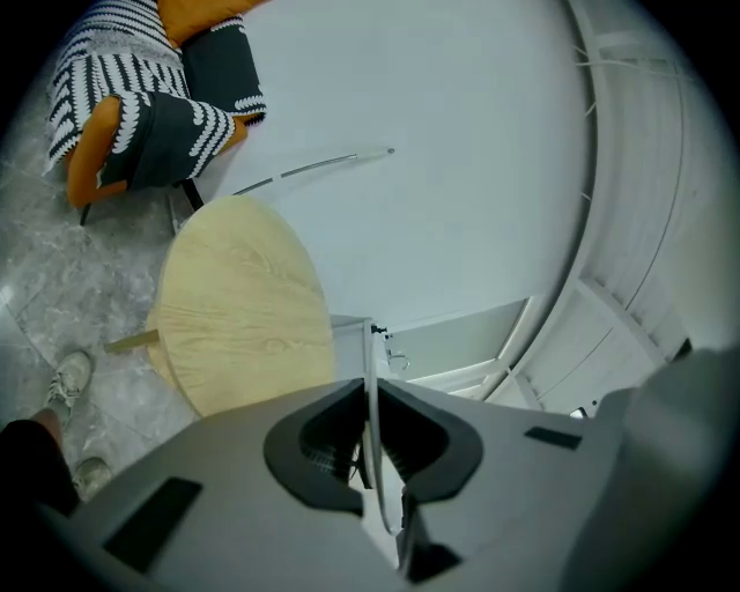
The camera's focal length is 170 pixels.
Input: Am I right that the table at [238, 301] is closer to the camera than the spot at pixel [386, 214], or not?
Output: Yes.
Input: Measure the straight-line distance from the table at [238, 301] to the spot at pixel [326, 189]. Reply in plain English.
Output: The distance is about 693 mm.
Input: 3000 mm: is the spot at pixel [493, 318] farther than that from the camera?
Output: No.
